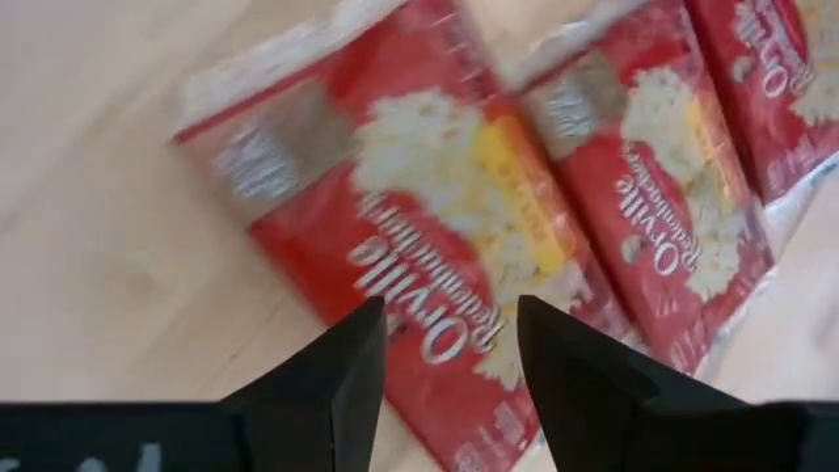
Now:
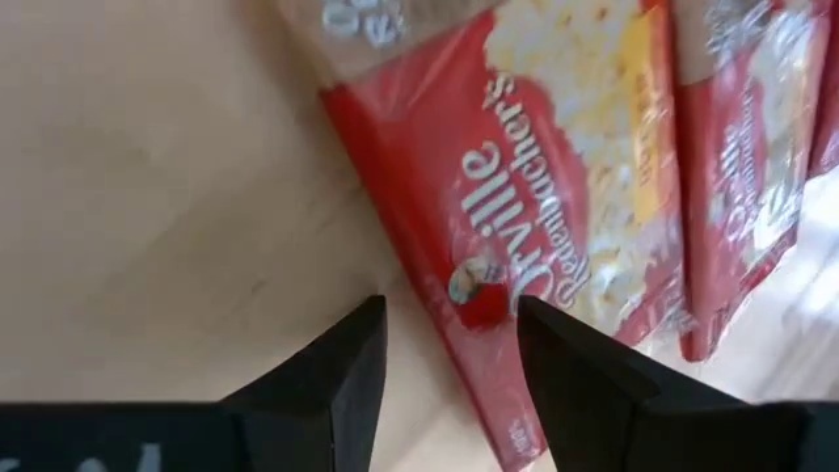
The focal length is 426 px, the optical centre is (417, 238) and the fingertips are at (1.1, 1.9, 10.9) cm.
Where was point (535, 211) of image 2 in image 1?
[429, 278]
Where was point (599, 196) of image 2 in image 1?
[493, 258]
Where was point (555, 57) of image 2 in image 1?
[415, 171]
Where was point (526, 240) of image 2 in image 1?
[426, 301]
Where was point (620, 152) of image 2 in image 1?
[504, 223]
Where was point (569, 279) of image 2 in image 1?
[484, 327]
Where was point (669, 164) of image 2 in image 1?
[564, 222]
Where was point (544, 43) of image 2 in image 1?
[402, 165]
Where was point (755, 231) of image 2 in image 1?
[700, 261]
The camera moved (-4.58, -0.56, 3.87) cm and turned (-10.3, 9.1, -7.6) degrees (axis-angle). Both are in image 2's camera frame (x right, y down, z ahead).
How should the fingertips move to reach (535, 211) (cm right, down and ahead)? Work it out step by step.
Same point in image 1: (429, 278)
Lens distortion: small
Corrected for the turn = (429, 278) rotated by (10.3, -9.1, 7.6) degrees = (361, 198)
Shift in x = 361 - 535 = -174 px
Pixels from centre = 361 - 417 = -56 px
Depth = (focal length * move right - pixels from centre * move ahead) / shift = (426 * (-4.58) - (-56) * 3.87) / (-174) = (-1951.08 - (-216.72)) / (-174) = -1734.36 / (-174) = 10.0 cm
Right of the camera = (x - centre x) * depth / focal length = (535 - 417) * 10.0 / 426 = 2.8 cm
Down from the camera = (y - centre y) * depth / focal length = (211 - 238) * 10.0 / 426 = -0.6 cm
Offset = (right, down, depth) - fingertips = (2.8, -0.6, 10.0) - (1.1, 1.9, 10.9) = (1.7, -2.5, -0.9) cm
If I closed now, would that point be between the fingertips? no
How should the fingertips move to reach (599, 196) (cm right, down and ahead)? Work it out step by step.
Same point in image 1: (493, 258)
Lens distortion: small
Corrected for the turn = (493, 258) rotated by (10.3, -9.1, 7.6) degrees = (427, 187)
Shift in x = 427 - 599 = -172 px
Pixels from centre = 427 - 417 = 10 px
Depth = (focal length * move right - pixels from centre * move ahead) / shift = (426 * (-4.58) - 10 * 3.87) / (-172) = (-1951.08 - 38.7) / (-172) = -1989.78 / (-172) = 11.6 cm
Right of the camera = (x - centre x) * depth / focal length = (599 - 417) * 11.6 / 426 = 5.0 cm
Down from the camera = (y - centre y) * depth / focal length = (196 - 238) * 11.6 / 426 = -1.1 cm
Offset = (right, down, depth) - fingertips = (5.0, -1.1, 11.6) - (1.1, 1.9, 10.9) = (3.9, -3.0, 0.7) cm
If I closed now, would that point be between the fingertips? no
